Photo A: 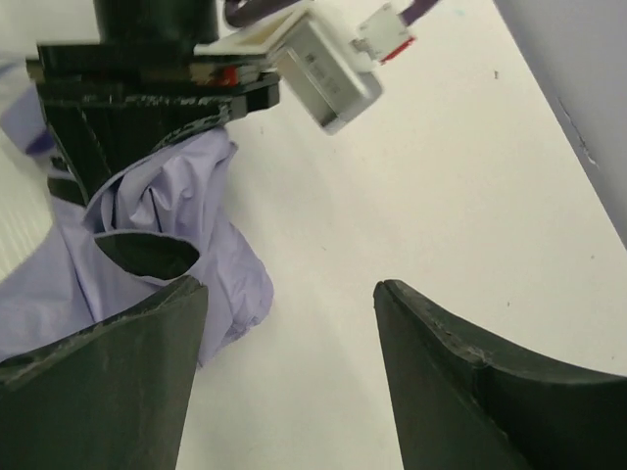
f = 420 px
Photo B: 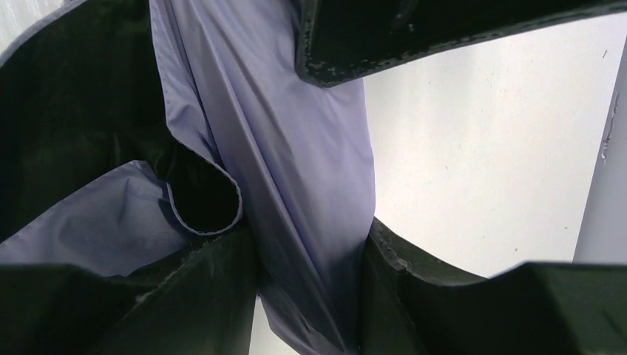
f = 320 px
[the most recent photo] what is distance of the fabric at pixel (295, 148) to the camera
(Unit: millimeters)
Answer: Estimated at 92 mm.
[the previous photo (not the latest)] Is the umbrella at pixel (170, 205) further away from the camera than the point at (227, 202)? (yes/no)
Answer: no
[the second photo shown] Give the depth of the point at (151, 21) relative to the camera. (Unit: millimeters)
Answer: 95 mm.
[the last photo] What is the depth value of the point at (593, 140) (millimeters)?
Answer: It's 454 mm away.
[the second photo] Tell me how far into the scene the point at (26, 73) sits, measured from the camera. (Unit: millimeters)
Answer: Its depth is about 98 mm.
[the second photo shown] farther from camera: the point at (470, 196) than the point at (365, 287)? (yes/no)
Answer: yes
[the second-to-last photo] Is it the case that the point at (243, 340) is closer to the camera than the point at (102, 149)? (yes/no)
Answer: no
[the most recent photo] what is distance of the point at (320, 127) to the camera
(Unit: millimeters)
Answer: Roughly 96 mm from the viewpoint.
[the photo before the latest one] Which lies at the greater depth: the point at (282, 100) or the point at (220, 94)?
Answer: Farther: the point at (282, 100)
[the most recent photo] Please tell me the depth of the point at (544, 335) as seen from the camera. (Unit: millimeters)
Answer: That's 33 mm.
